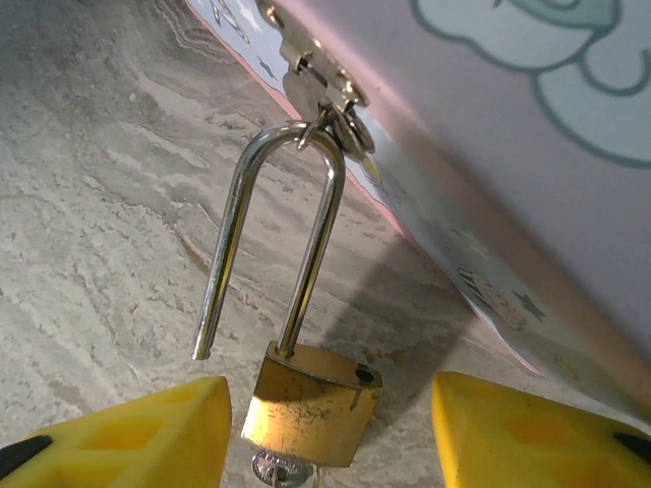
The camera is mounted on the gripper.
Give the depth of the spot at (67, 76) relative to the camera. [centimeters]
Estimated at 13.1 cm.
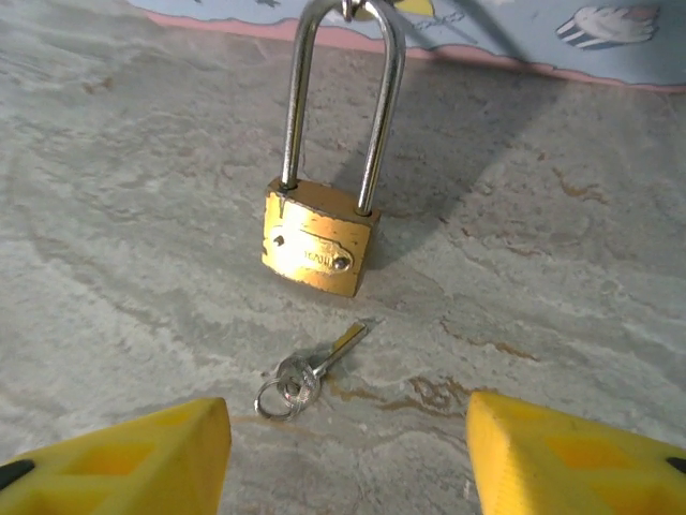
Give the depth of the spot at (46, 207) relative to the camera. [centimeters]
Estimated at 14.9 cm.
